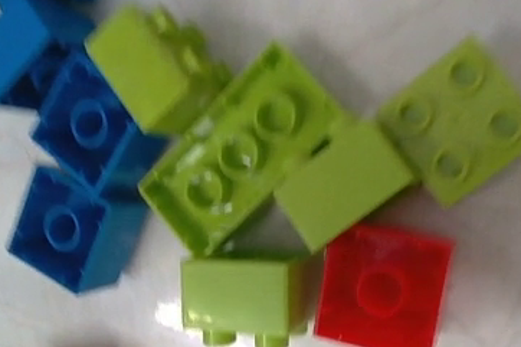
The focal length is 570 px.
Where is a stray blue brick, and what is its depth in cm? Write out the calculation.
Pixel: (78, 236)
Edge pixels: (20, 214), (131, 255)
Apparent size = √((131 - 20)² + (255 - 214)²) = 118 px
True size ≈ 3.7 cm
Depth = focal length × true size / apparent size = 570 × 3.7 / 118 = 17.9 cm
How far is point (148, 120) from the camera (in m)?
0.155
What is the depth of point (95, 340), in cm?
20.1
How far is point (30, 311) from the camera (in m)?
0.209
